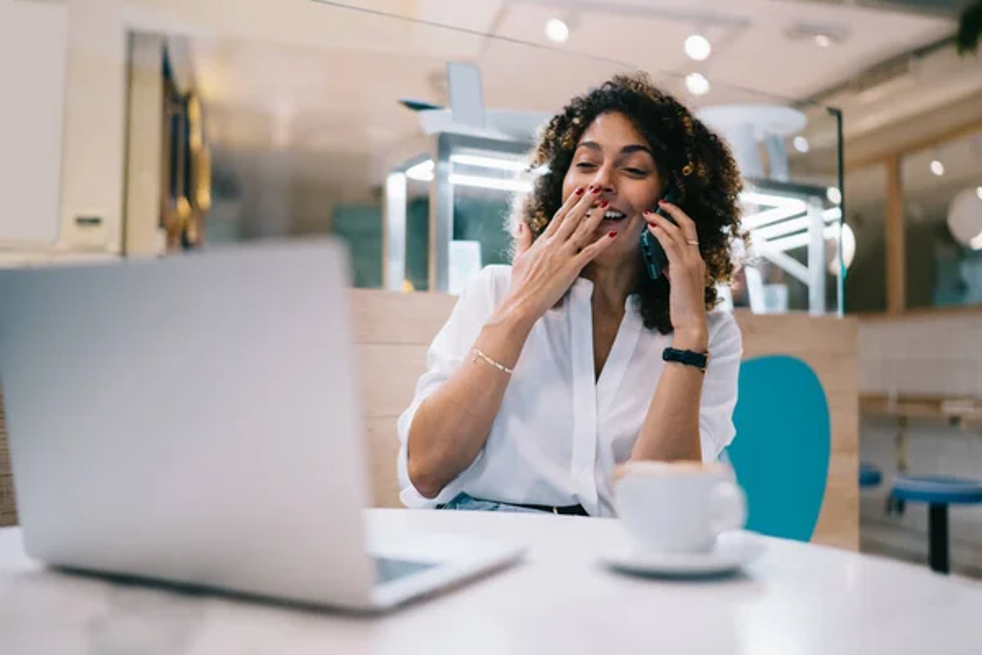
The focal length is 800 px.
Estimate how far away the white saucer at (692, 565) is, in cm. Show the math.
Edges: (600, 563), (765, 545)
Physical span: about 12.1 cm
Span in pixels = sqrt((765 - 600)^2 + (563 - 545)^2) = 166 px
Depth = focal length * physical span / span in pixels = 800 * 12.1 / 166 = 58.3 cm
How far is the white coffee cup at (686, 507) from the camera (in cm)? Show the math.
Edges: (614, 507), (745, 507)
Physical span: about 10.3 cm
Span in pixels = 745 - 614 = 131 px
Depth = focal length * physical span / span in pixels = 800 * 10.3 / 131 = 62.9 cm
